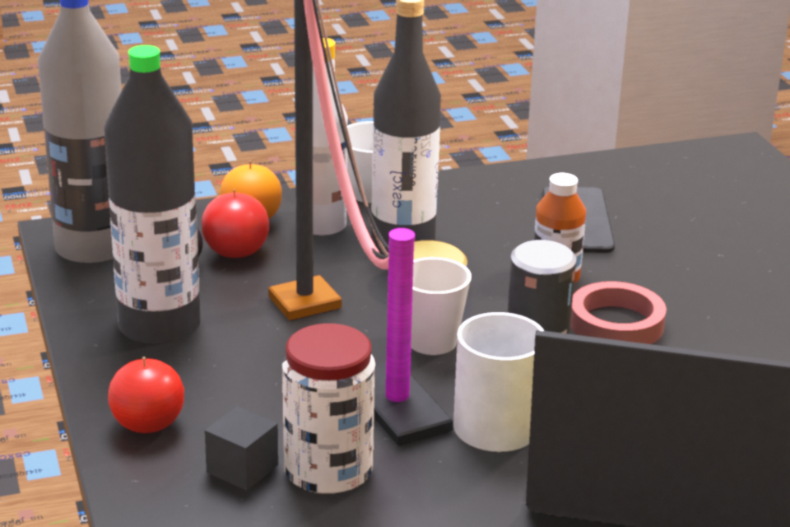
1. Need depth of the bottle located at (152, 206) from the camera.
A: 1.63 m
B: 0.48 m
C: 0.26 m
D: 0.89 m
A
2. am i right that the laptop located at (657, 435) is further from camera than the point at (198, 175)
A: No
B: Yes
A
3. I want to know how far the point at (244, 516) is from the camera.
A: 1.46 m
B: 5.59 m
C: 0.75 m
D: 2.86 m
A
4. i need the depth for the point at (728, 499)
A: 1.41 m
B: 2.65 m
A
